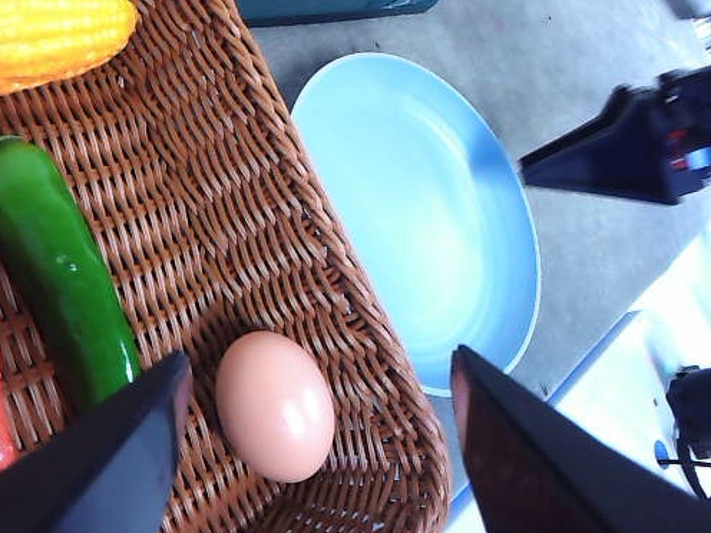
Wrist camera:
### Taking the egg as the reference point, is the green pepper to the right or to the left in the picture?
left

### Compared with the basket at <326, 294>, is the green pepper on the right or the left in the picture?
left

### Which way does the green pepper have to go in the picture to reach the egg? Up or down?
down

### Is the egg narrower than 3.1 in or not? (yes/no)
Yes

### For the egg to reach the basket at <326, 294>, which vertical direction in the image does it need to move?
up

